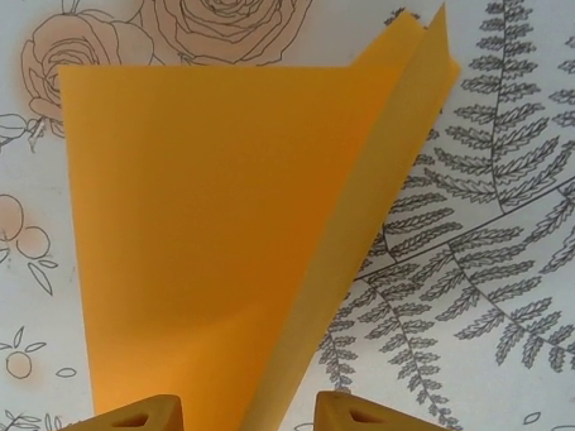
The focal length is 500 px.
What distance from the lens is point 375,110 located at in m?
0.107

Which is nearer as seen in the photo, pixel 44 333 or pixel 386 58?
pixel 386 58

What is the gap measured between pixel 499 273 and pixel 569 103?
3.8 cm

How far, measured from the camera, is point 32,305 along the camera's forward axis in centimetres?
12.9

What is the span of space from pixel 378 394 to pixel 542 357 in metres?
0.038

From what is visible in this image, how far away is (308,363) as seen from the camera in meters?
0.122

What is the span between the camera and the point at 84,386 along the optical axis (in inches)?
5.17

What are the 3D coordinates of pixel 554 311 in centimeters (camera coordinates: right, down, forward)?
(5.9, 2.2, 11.5)

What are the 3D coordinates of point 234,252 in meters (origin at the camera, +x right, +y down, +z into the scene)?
(-0.012, 0.008, 0.114)

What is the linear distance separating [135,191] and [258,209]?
0.093 ft

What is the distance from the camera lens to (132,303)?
0.119m

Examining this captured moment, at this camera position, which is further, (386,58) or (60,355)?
(60,355)

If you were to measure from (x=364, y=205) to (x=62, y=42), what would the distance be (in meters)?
0.081

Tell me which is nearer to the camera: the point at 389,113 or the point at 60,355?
the point at 389,113

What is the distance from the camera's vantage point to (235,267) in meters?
0.115

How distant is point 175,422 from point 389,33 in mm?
88

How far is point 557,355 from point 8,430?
14.8 cm

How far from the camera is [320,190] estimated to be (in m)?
0.110

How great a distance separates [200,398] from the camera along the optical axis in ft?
0.405

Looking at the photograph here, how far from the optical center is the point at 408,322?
0.119 m

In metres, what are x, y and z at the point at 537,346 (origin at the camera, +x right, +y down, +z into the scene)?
(0.057, 0.030, 0.117)
